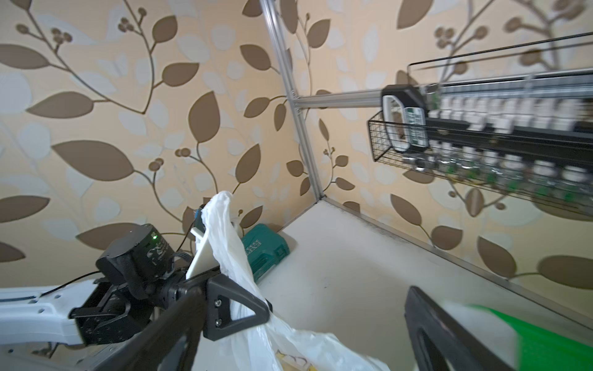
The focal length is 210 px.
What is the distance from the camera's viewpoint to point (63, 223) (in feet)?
1.77

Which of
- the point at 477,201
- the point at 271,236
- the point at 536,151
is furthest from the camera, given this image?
the point at 271,236

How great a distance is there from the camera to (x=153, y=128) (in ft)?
1.99

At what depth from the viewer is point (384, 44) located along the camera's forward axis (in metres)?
0.47

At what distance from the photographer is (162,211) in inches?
26.04

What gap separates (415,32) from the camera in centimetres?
41.5

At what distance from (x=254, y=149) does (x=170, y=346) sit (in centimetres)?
75.1

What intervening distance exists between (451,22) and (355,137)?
1.112 ft

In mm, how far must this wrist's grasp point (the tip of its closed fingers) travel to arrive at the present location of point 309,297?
559

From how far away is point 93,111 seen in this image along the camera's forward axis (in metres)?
0.53

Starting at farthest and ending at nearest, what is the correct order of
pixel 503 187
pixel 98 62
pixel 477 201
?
pixel 98 62
pixel 477 201
pixel 503 187

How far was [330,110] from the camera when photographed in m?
0.70

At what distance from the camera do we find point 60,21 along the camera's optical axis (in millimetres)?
468

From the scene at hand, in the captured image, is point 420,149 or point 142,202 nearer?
point 420,149

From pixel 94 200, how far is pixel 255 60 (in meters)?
0.62

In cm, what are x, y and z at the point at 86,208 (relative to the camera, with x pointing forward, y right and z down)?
(55.8, -57.8, 6.8)

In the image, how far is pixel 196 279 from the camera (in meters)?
0.25

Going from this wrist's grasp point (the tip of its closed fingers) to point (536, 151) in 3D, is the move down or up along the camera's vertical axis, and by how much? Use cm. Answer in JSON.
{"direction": "up", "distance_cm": 8.2}

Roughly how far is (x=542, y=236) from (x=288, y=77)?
0.80 metres

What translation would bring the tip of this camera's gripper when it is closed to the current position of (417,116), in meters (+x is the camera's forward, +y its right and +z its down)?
(0.222, 0.177, -0.144)

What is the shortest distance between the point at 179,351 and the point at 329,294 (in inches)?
22.26

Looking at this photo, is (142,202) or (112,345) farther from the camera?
(142,202)

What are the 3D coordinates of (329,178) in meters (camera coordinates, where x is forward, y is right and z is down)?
(0.884, 0.121, -0.012)

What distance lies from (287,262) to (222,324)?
499mm

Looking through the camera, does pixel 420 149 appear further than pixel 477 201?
No

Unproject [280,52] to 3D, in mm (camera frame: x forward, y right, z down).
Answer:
(755, -76, -439)

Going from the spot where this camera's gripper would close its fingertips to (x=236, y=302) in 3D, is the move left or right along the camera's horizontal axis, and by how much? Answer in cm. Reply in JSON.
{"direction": "left", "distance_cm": 7.7}
